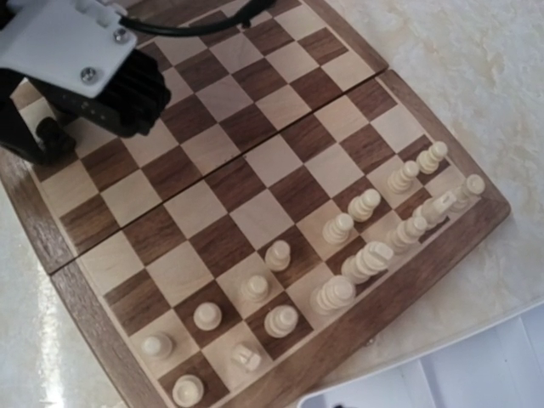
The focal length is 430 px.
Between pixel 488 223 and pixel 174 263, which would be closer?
pixel 174 263

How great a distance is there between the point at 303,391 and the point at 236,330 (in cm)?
5.3

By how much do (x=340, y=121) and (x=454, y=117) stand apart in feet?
0.380

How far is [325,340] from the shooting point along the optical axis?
251 mm

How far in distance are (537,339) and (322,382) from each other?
0.173m

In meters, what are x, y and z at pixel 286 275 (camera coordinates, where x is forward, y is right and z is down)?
(0.262, 0.012, 0.044)

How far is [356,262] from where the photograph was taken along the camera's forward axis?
239mm

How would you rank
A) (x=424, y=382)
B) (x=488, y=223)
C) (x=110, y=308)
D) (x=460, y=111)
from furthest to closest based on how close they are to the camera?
(x=460, y=111), (x=488, y=223), (x=424, y=382), (x=110, y=308)

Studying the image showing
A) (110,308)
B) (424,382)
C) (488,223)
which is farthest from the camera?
(488,223)

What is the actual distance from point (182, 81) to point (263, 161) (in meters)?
0.085

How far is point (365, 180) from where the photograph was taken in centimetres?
28.9

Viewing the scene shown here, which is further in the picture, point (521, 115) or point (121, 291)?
point (521, 115)

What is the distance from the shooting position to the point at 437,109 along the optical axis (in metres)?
0.348

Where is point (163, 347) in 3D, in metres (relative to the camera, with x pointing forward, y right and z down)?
(0.236, -0.059, 0.081)

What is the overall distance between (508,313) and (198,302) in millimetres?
224

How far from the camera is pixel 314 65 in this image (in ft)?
1.045

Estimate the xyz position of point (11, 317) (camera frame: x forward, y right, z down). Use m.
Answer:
(0.258, -0.170, 0.075)

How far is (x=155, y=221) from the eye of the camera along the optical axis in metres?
0.265

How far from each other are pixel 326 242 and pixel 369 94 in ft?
0.395

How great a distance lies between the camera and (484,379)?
274 millimetres

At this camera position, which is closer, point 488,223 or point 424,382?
point 424,382

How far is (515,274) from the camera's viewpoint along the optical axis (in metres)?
0.304

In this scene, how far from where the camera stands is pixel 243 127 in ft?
0.965
